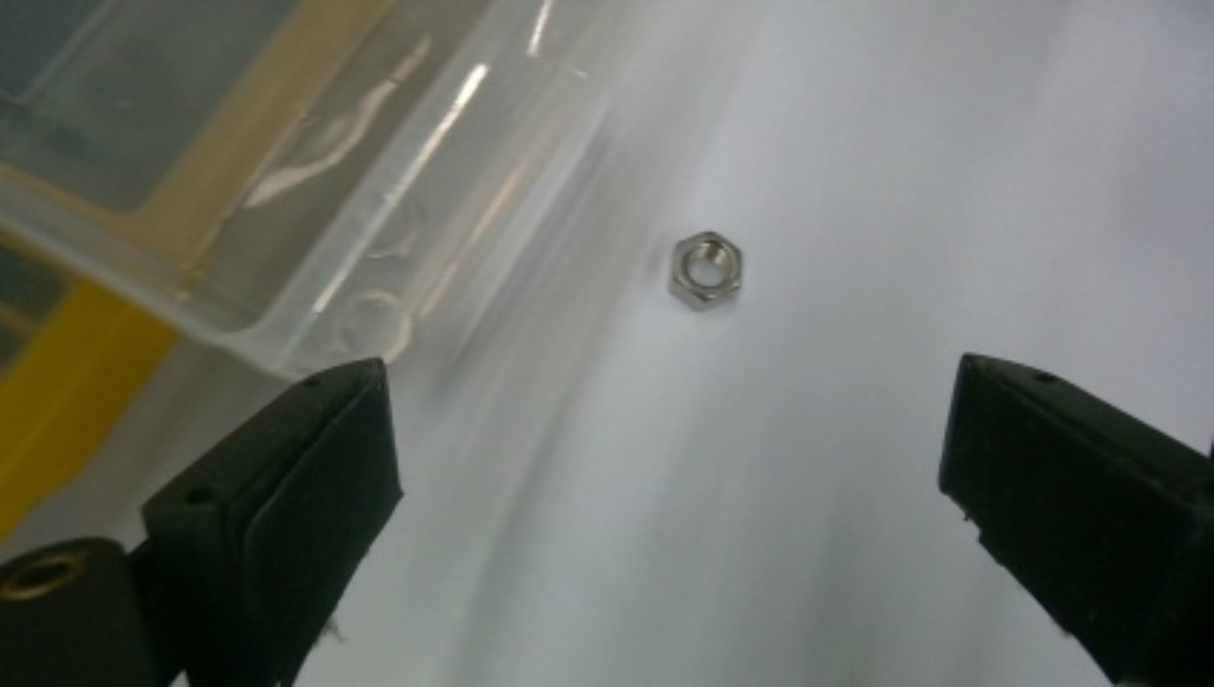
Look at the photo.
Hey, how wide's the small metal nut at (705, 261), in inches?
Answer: 0.8
